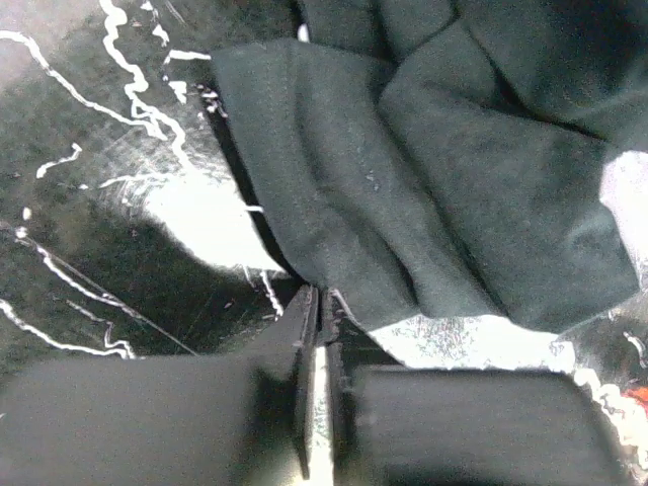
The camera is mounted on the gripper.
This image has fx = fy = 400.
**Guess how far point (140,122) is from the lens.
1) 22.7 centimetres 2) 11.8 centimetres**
2) 11.8 centimetres

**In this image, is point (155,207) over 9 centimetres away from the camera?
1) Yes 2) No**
1) Yes

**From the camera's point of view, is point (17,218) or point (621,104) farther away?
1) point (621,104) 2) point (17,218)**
1) point (621,104)

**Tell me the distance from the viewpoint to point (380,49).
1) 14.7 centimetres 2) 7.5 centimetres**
1) 14.7 centimetres

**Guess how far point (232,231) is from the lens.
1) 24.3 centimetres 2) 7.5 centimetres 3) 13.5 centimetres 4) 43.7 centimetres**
3) 13.5 centimetres

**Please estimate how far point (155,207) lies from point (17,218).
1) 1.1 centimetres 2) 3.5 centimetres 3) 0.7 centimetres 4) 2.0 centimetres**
2) 3.5 centimetres

